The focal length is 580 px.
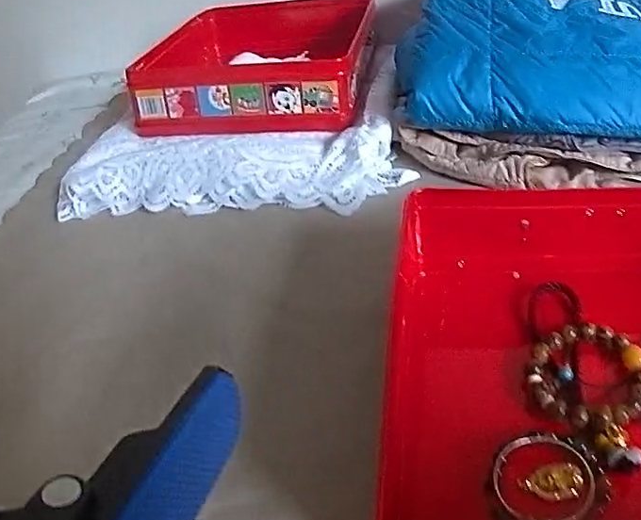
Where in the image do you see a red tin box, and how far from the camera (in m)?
(256,67), 0.503 m

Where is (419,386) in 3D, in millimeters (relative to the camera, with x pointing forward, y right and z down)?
(314, 53, 71)

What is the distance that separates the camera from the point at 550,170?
437 mm

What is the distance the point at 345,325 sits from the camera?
359 millimetres

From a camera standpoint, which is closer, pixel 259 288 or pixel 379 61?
pixel 259 288

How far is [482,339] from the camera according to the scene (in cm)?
33.2

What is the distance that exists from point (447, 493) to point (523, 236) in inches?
6.81

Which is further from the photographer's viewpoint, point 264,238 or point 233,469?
point 264,238

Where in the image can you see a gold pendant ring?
(549,481)

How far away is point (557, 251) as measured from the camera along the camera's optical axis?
356mm

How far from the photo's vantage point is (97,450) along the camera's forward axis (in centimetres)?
30.7

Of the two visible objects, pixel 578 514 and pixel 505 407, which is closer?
pixel 578 514

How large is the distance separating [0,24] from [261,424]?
0.835 meters

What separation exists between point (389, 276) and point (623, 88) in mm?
239

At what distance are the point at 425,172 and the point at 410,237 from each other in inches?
6.74

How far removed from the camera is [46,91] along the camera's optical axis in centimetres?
81.7

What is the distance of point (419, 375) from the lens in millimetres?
320

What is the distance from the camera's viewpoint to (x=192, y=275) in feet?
1.370

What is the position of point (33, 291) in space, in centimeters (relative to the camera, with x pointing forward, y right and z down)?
(43.0, -23.6, 2.8)

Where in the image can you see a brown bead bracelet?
(582, 364)

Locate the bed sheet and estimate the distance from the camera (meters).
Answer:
(181, 335), 0.370 meters

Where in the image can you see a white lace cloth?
[228,170]
